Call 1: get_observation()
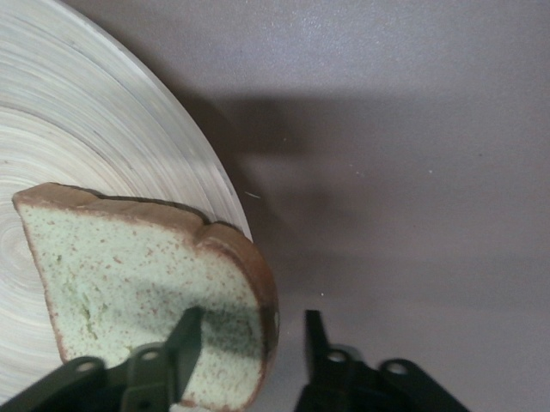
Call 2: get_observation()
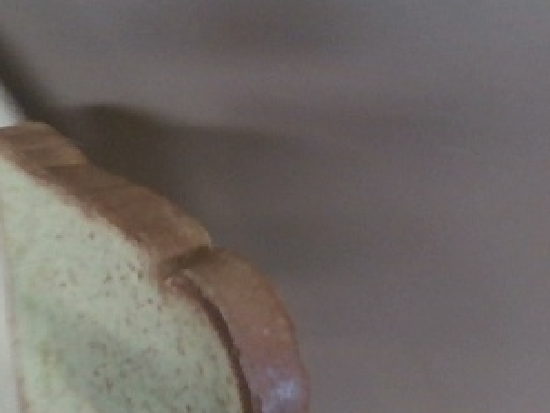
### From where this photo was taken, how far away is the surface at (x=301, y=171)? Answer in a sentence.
The surface at (x=301, y=171) has a depth from the camera of 12.4 inches.

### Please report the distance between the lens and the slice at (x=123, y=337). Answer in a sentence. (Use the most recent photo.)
The slice at (x=123, y=337) sits 6.9 inches from the camera.

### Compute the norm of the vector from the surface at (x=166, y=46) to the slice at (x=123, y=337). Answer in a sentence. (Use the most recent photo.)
The actual distance between the surface at (x=166, y=46) and the slice at (x=123, y=337) is close to 6.2 inches.

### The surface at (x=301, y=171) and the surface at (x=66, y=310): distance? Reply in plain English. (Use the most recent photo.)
Straight-line distance, the surface at (x=301, y=171) to the surface at (x=66, y=310): 5.8 inches.

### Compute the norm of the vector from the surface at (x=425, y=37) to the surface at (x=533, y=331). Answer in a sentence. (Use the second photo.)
The surface at (x=533, y=331) lies at a distance from the surface at (x=425, y=37) of about 6.2 inches.

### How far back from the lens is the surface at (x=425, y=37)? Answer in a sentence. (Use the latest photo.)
The z-distance from the camera to the surface at (x=425, y=37) is 11.5 inches.

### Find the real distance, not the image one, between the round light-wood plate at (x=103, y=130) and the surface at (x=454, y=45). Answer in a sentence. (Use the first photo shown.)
In the real scene, the round light-wood plate at (x=103, y=130) and the surface at (x=454, y=45) are separated by 6.9 inches, point to point.

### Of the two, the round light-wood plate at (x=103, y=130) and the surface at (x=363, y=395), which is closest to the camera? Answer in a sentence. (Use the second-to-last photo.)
Of the round light-wood plate at (x=103, y=130) and the surface at (x=363, y=395), the camera is closer to the surface at (x=363, y=395).

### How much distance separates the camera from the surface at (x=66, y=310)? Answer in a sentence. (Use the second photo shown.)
The depth of the surface at (x=66, y=310) is 7.6 inches.

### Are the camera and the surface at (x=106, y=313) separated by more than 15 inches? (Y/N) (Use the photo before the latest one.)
N

